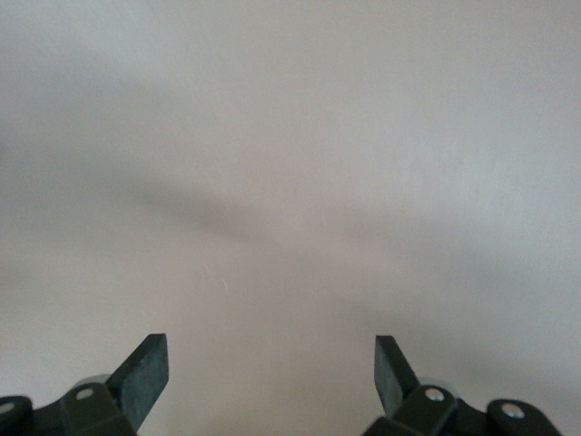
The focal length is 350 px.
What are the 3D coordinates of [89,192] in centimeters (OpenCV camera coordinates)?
(-17.8, -2.6, 30.6)

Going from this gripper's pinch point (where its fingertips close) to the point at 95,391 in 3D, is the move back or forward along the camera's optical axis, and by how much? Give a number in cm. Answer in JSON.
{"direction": "back", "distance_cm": 6.0}

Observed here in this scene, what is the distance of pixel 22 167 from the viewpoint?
11.75 inches

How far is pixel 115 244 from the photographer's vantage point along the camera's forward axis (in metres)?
0.32

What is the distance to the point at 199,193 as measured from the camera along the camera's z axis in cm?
30.9

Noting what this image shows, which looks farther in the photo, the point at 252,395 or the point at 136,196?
the point at 252,395

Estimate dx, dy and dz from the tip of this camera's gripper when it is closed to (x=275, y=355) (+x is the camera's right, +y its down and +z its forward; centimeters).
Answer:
(-0.8, 7.3, 19.1)

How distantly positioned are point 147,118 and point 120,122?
2.3cm

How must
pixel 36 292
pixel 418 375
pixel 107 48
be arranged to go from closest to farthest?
pixel 107 48 → pixel 36 292 → pixel 418 375

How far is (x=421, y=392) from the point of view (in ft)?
0.35

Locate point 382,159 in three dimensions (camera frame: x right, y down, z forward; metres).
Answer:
(0.078, -0.055, 0.307)

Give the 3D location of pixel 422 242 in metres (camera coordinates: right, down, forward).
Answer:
(0.121, 0.020, 0.329)

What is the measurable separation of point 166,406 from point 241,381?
85 mm

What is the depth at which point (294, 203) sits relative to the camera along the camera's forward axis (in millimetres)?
315

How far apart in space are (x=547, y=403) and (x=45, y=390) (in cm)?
53.3

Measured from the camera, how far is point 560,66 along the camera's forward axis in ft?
0.96

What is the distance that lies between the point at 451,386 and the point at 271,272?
0.761 feet

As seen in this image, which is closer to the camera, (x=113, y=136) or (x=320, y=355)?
(x=113, y=136)

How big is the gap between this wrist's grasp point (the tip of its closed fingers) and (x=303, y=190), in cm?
17.4

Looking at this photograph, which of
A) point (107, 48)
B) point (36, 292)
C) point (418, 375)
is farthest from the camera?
point (418, 375)

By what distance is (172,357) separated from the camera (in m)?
0.35

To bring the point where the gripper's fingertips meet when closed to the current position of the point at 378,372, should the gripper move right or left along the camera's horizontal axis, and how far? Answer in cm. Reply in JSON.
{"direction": "right", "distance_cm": 4.6}

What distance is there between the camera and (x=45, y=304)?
0.33 m

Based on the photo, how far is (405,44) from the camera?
283 millimetres

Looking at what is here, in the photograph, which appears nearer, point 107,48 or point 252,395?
point 107,48

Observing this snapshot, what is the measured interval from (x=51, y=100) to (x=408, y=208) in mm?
316

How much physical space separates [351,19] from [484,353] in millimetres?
346
